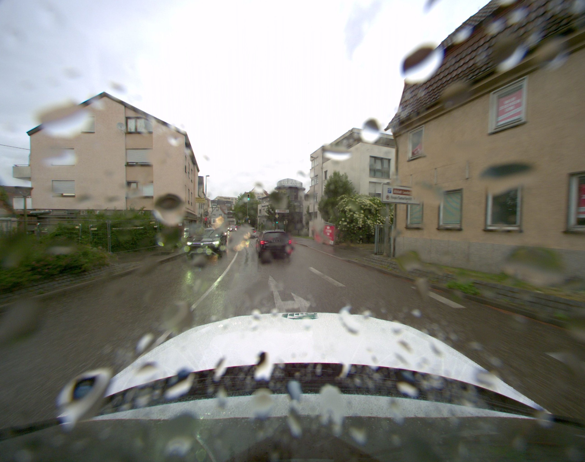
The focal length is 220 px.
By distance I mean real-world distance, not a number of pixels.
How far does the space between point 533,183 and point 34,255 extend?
13655 mm

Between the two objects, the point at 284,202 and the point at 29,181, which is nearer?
the point at 29,181

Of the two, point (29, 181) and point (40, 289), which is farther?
point (29, 181)

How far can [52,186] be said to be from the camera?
19020 millimetres

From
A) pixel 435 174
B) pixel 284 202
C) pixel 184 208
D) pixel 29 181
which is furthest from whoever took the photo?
pixel 284 202

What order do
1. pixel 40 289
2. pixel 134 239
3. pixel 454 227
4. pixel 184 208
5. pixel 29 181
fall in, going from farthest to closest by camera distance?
pixel 29 181, pixel 184 208, pixel 134 239, pixel 454 227, pixel 40 289

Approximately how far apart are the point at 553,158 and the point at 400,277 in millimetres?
5104

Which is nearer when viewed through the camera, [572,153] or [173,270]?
[572,153]

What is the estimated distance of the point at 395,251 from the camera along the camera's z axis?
1113 cm

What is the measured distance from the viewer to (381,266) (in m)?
7.88

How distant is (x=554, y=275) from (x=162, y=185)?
2275 centimetres

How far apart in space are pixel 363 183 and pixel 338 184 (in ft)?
10.6

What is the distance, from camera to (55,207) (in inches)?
750

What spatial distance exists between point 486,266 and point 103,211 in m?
22.1

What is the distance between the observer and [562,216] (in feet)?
18.9

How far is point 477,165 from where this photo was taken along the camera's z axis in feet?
25.1

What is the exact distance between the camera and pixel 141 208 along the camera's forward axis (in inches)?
648

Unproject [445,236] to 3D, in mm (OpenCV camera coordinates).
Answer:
(5958, 282, 8739)

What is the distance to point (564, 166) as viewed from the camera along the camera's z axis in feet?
18.9

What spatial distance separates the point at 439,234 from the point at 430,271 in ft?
12.2

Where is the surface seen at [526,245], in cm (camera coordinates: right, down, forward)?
(678, 45, 645)

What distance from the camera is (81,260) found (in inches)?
259

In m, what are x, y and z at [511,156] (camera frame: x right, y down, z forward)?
(6.64, -2.23, 6.77)
